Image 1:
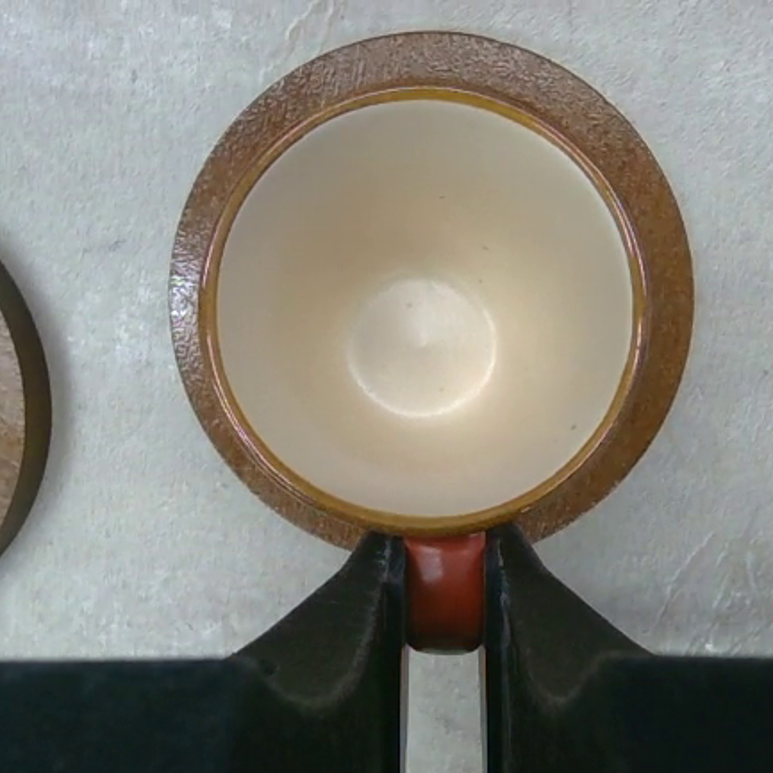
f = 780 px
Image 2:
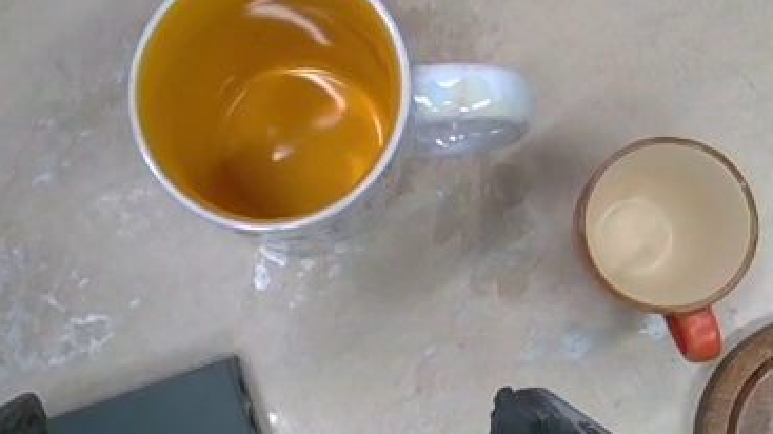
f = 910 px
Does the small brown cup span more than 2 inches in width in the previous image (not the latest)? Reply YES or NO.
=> YES
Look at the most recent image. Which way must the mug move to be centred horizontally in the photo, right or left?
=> left
